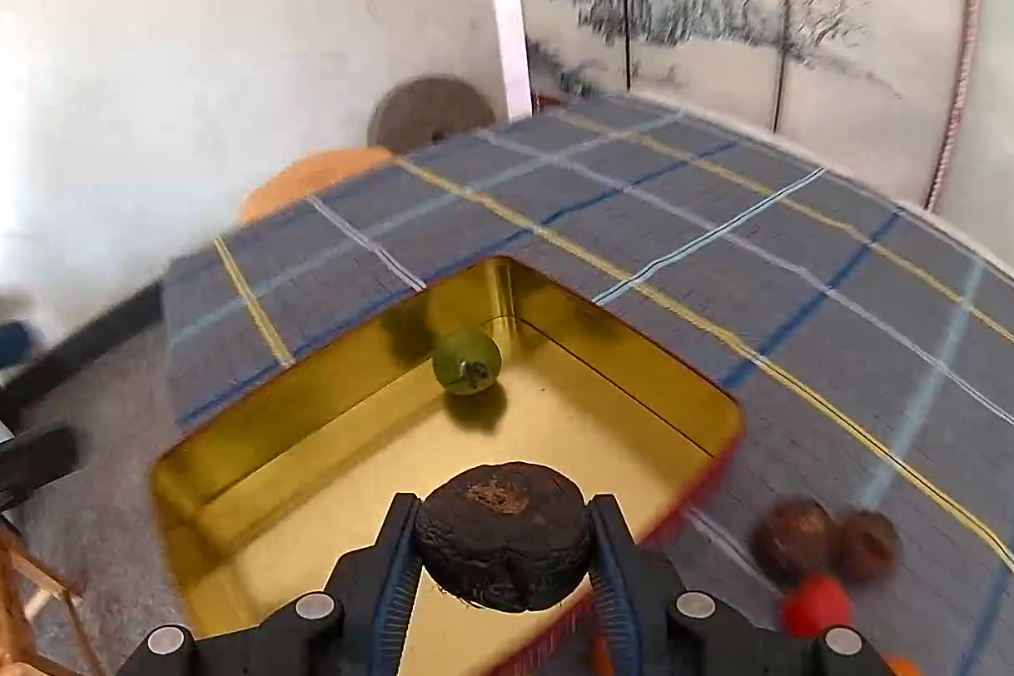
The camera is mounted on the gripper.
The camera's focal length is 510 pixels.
Query: Should a rope on the tin @ [308, 479] be pulled leftwards to centre it in the frame?
Result: no
Query: Suppose the planner mirrors the frame horizontally. Which side, left or right, holds the tin @ [308, 479]?
Result: right
Query: When rendering a z-buffer whose values increase with distance from the camera, which has the larger value, the red fruit @ [816, 603] or the green fruit @ [468, 358]?
Result: the green fruit
Query: If this were one lens of a stereo pair, which would show the larger disparity between left and right images: the green fruit @ [468, 358] or the red fruit @ [816, 603]?
Result: the red fruit
Query: Which side border of the image, left or right, has more space between it and the red fruit @ [816, 603]?
Result: left
Query: Someone behind the camera is looking at the red fruit @ [816, 603]. Which way should they turn their head to see the green fruit @ [468, 358], right or left?
Result: left
